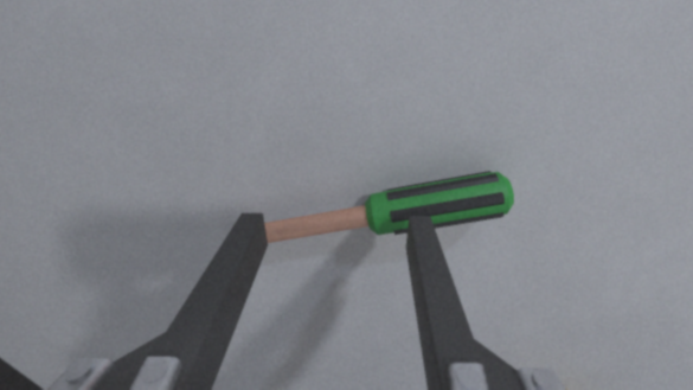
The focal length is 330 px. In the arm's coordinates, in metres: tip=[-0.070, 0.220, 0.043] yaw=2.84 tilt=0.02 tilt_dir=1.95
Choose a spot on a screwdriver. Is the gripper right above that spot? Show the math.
Screwdriver: at (405, 202)
Going straight down, the gripper lands at: (341, 187)
Gap right in the image: about 0.027 m
Gap up in the image: about 0.003 m
Image right, in the arm's axes = (cos(yaw), sin(yaw)) = (cos(2.84), sin(2.84)) = (-0.955, 0.297)
Image up, in the arm's axes = (-sin(yaw), cos(yaw)) = (-0.297, -0.955)
Move = gap right * image right + gap up * image up = 0.027 * (-0.955, 0.297) + 0.003 * (-0.297, -0.955) = (-0.027, 0.005) m
Goal = tip + move = (-0.070, 0.220) + (-0.027, 0.005) = (-0.097, 0.225) m
Length of the move = sqrt((-0.027)^2 + 0.005^2) = 0.027 m
Lined up (within 0.02 m)? 0.027 >= 0.02, so no
